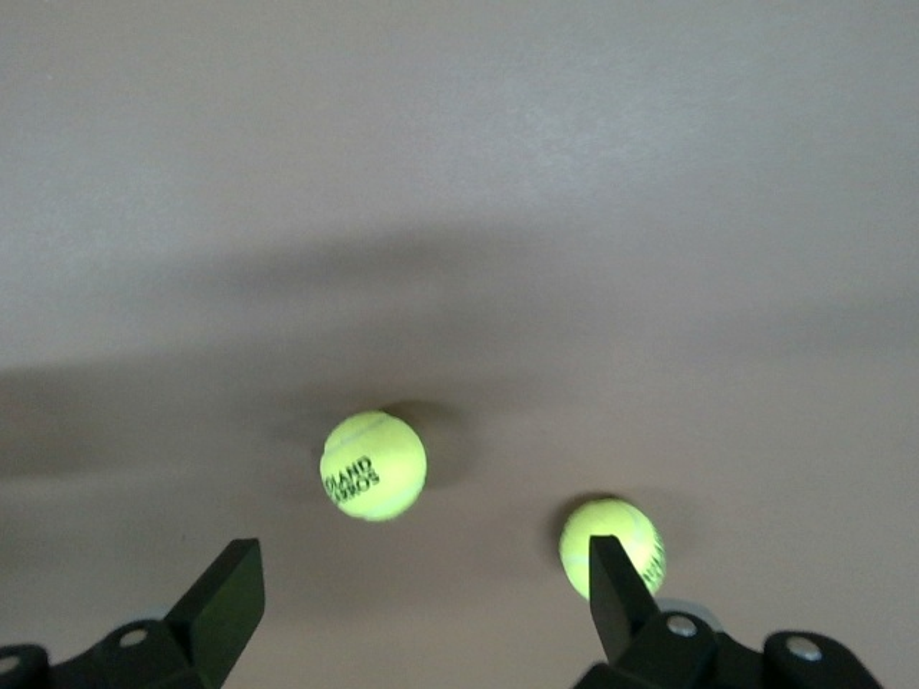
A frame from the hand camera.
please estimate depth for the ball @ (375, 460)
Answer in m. 0.349 m.
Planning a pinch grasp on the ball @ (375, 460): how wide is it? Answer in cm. 6.8 cm.
